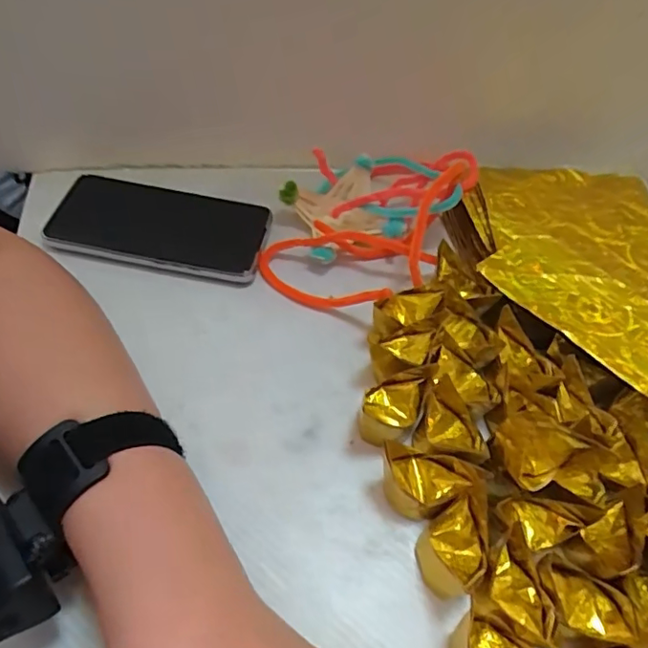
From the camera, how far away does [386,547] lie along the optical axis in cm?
31.2

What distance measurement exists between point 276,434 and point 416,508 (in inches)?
3.79

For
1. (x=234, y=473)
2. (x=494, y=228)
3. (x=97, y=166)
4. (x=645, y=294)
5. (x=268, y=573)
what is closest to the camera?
(x=268, y=573)

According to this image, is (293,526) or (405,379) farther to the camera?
(405,379)

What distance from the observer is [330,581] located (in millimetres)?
298

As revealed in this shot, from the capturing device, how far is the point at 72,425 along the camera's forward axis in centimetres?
25.1

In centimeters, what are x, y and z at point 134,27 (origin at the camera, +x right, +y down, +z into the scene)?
(-8.7, -13.6, 25.0)

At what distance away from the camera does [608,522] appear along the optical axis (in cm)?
31.0

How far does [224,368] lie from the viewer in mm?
373

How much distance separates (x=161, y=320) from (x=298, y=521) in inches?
6.75

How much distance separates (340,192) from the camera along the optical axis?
46.3 centimetres

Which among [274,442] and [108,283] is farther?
[108,283]

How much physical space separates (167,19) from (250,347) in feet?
0.691

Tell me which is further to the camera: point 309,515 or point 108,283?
point 108,283

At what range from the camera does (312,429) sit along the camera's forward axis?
0.351 m

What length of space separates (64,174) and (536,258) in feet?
1.253

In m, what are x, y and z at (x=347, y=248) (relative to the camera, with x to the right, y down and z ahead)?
(0.018, -0.060, 0.429)

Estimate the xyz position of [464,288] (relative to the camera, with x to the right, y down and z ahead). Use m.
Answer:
(0.107, -0.027, 0.414)

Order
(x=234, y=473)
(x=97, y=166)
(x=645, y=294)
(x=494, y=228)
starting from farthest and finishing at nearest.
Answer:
(x=97, y=166) → (x=494, y=228) → (x=645, y=294) → (x=234, y=473)

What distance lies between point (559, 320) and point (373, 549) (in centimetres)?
18.9

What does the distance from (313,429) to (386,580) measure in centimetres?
9.8

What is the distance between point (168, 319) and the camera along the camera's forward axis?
39.1 cm

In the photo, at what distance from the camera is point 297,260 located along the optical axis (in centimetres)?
43.0
